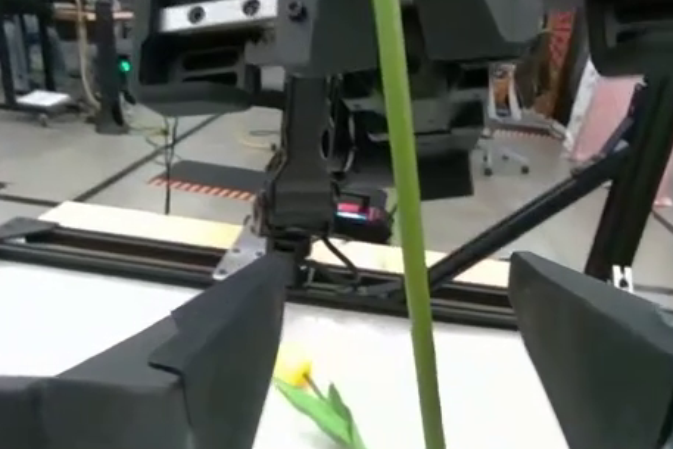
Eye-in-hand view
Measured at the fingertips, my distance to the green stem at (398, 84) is 4.6 centimetres.
